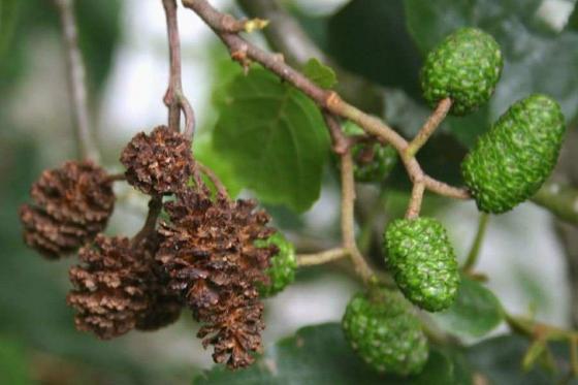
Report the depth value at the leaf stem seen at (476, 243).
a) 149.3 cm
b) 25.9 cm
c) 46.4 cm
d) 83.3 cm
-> b
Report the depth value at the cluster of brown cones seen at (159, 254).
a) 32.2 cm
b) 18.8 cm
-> b
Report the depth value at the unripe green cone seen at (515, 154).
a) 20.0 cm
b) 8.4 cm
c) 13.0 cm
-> a
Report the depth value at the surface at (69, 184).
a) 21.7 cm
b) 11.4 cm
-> a
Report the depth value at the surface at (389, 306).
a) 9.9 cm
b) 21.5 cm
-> b
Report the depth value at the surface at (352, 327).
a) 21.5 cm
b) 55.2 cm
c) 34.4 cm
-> a
